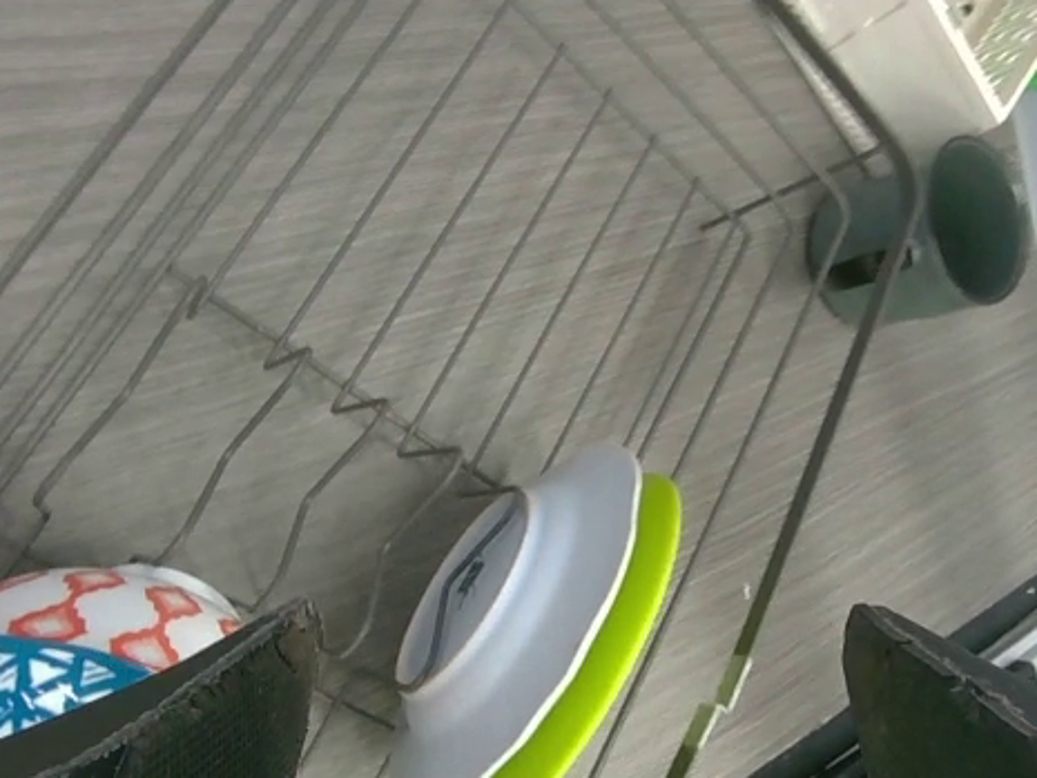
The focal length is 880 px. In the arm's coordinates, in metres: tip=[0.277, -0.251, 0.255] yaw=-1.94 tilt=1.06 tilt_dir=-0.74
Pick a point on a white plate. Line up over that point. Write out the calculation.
White plate: pixel (522, 627)
Spot straight below the gripper: (275, 593)
Error right in the image ≈ 0.047 m
Error up in the image ≈ -0.009 m
Image right, in the arm's axes = (cos(yaw), sin(yaw)) = (cos(-1.94), sin(-1.94)) = (-0.361, -0.933)
Image up, in the arm's axes = (-sin(yaw), cos(yaw)) = (0.933, -0.361)
Move = error right * image right + error up * image up = 0.047 * (-0.361, -0.933) + (-0.009) * (0.933, -0.361) = (-0.025, -0.041) m
Target = tip + move = (0.277, -0.251) + (-0.025, -0.041) = (0.252, -0.292) m
Distance to move = sqrt((-0.025)^2 + (-0.041)^2) = 0.048 m
Lined up before the move (within 0.02 m)? 0.048 >= 0.02, so no
